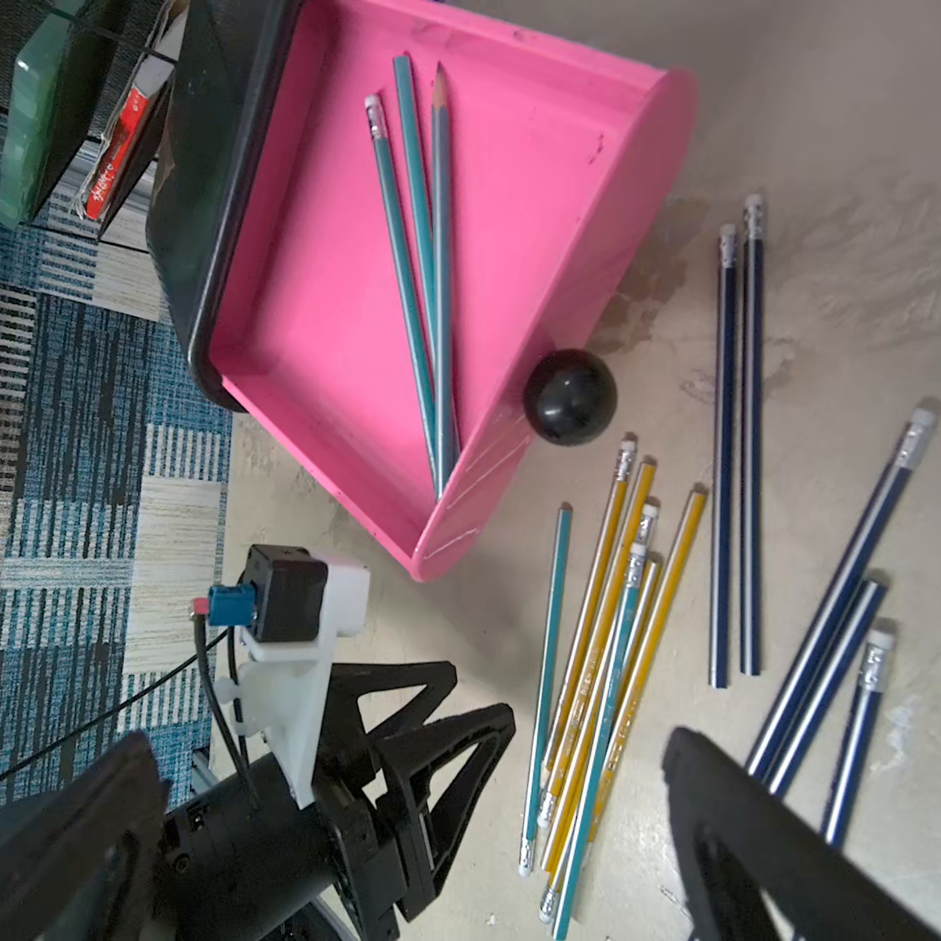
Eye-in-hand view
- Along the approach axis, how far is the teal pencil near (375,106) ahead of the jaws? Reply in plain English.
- Close to 21.8 centimetres.
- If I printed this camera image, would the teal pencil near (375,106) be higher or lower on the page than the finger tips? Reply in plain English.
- In the camera image, the teal pencil near (375,106) appears higher than the finger tips.
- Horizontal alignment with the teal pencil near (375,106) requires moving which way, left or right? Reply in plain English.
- Hmm, left.
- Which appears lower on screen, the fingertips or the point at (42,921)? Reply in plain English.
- In the shot, the point at (42,921) appears lower than the fingertips.
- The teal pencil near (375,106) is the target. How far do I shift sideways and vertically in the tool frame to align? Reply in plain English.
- It's 1.8 centimetres left and 11.7 centimetres up.
